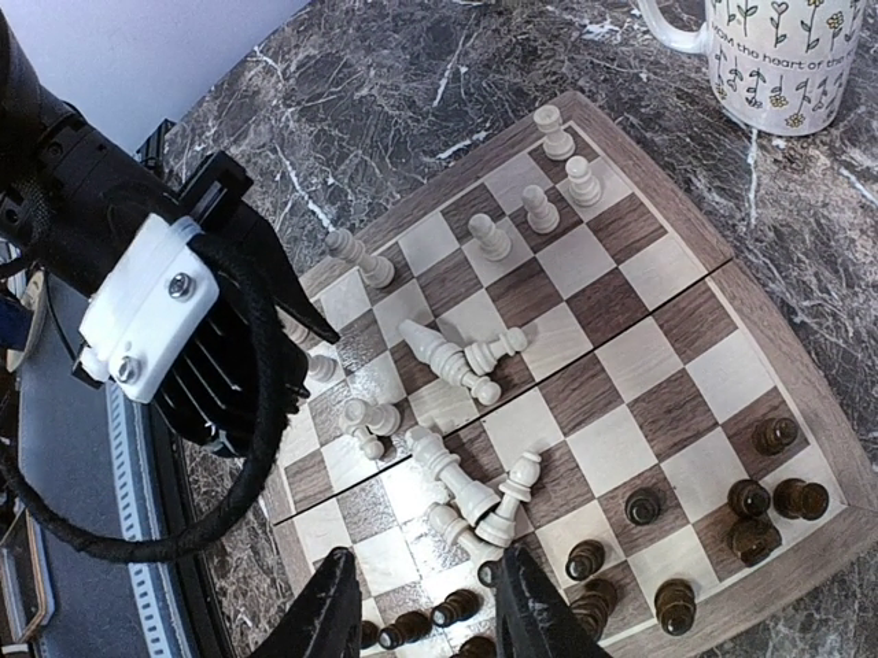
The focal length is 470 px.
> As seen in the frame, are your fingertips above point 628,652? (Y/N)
Y
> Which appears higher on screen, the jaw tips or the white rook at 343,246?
The white rook at 343,246
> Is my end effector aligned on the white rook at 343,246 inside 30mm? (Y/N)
N
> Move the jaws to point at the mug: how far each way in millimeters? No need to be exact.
Right by 165mm, then up by 139mm
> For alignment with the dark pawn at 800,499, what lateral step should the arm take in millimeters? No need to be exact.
Right by 131mm
